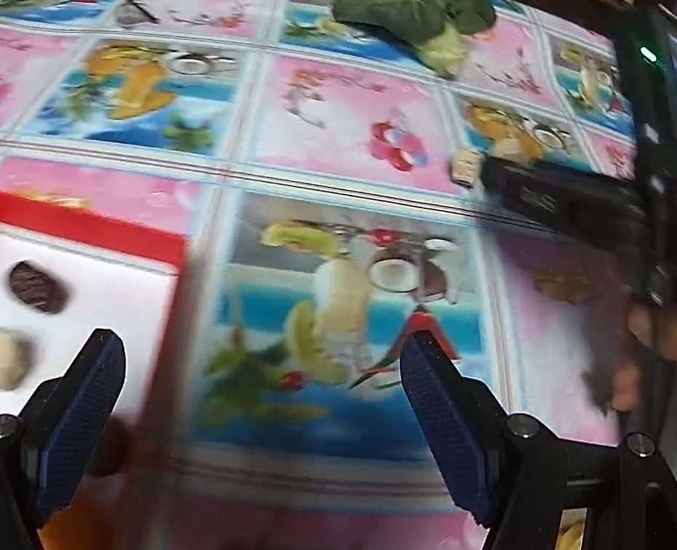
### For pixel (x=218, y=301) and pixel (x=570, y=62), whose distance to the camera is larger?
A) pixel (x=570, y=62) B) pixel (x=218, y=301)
A)

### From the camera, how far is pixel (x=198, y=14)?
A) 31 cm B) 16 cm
A)

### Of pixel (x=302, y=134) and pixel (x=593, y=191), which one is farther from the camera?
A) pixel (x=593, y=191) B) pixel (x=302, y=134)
B)

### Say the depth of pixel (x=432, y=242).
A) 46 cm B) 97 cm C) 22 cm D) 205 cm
C)

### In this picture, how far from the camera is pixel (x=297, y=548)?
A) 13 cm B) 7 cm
A)

